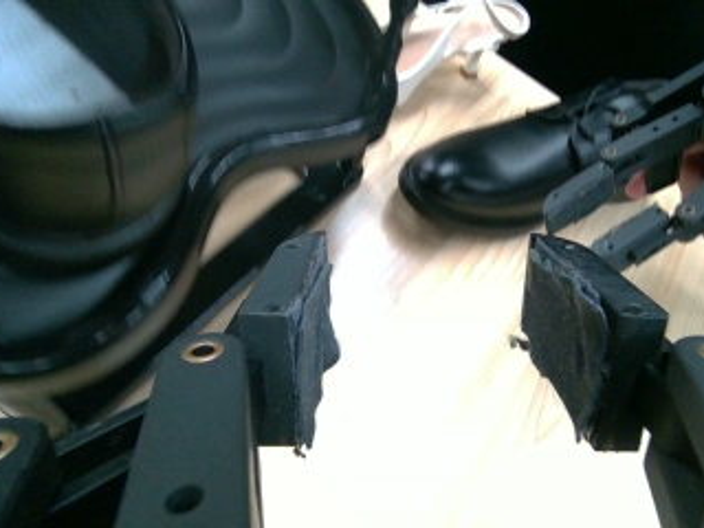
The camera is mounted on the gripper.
depth reading for point column 421, row 177	0.344 m
larger camera distance point column 661, row 381 or point column 256, row 166	point column 256, row 166
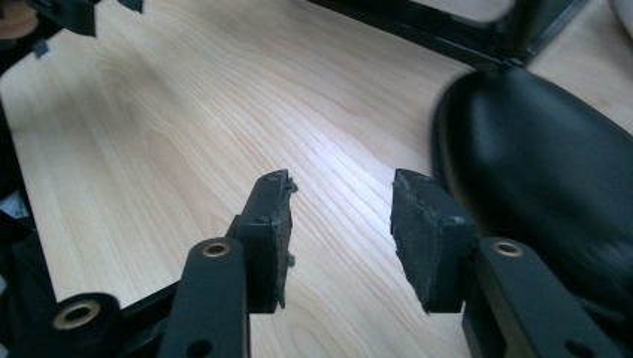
depth reading for point column 508, row 33	0.210 m
larger camera distance point column 94, row 342 or point column 375, row 279	point column 375, row 279
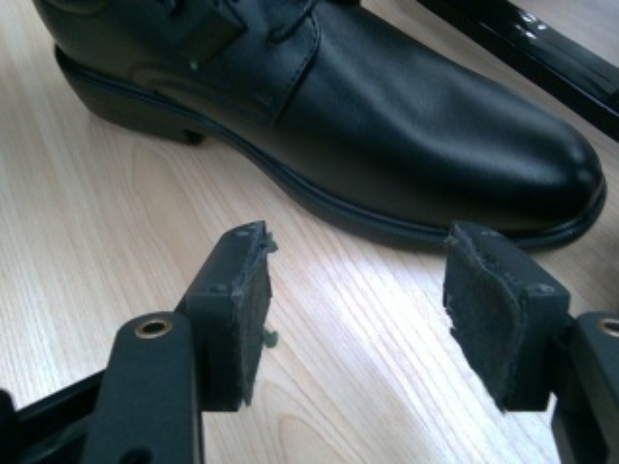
depth reading for point column 269, row 87	0.166 m
larger camera distance point column 474, row 306 or point column 289, row 78	point column 289, row 78
